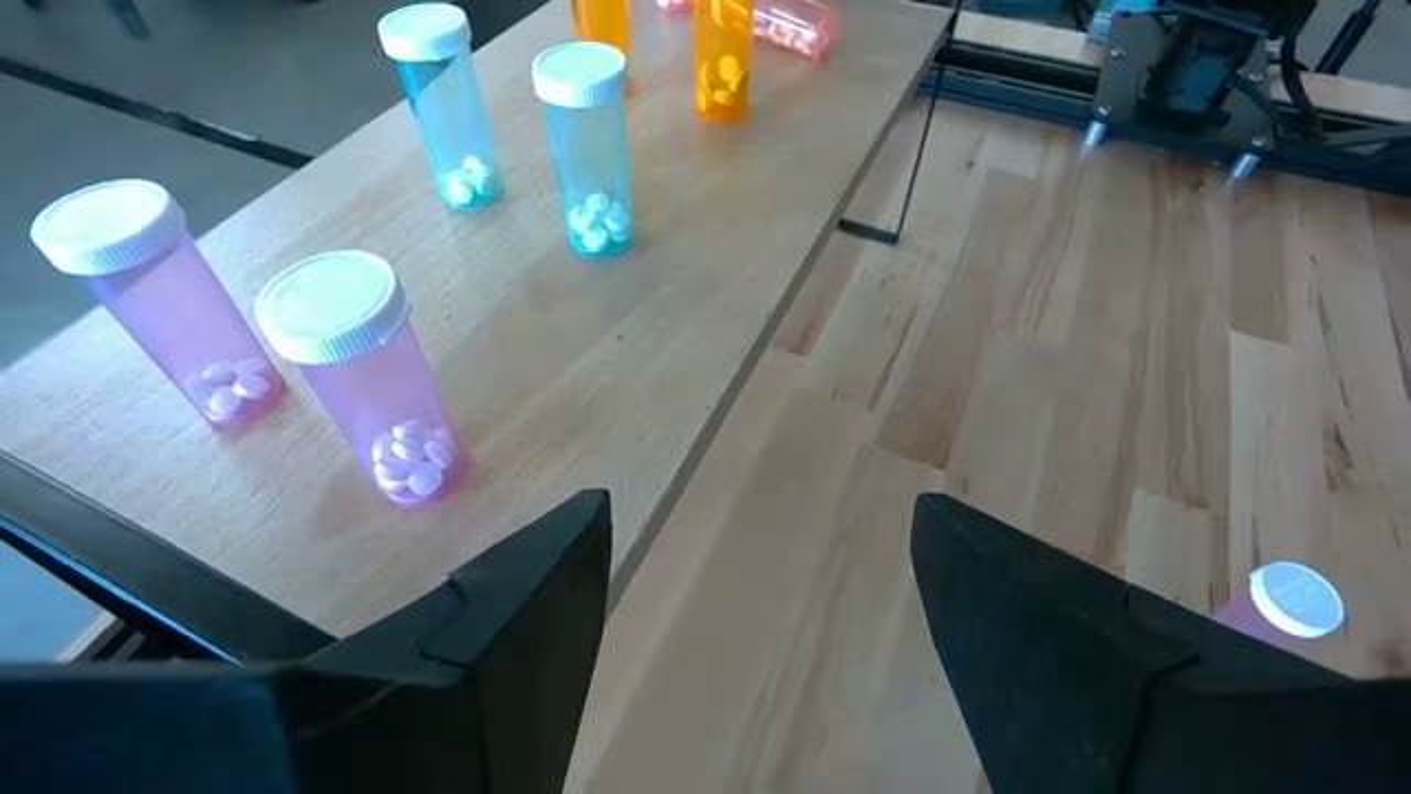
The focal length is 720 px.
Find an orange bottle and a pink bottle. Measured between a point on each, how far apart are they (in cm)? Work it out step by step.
Orange bottle: at (722, 87), depth: about 28.8 cm
Pink bottle: at (111, 232), depth: about 15.1 cm
Difference in the image plane: about 16.1 cm
Depth difference = 28.8 - 15.1 = 13.7 cm
Total distance = sqrt(difference in the image plane^2 + depth difference^2) = sqrt(16.1^2 + 13.7^2) = 21.1 cm
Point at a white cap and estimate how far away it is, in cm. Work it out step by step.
Location: (331, 307)
Edges: (270, 338), (394, 276)
Span in pixels = sqrt((394 - 270)^2 + (338 - 276)^2) = 139 px
Actual span: about 2.5 cm
Depth = focal length * actual span / span in pixels = 720 * 2.5 / 139 = 12.9 cm
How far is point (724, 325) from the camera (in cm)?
22.0
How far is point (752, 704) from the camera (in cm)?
29.2
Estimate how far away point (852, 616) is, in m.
0.32
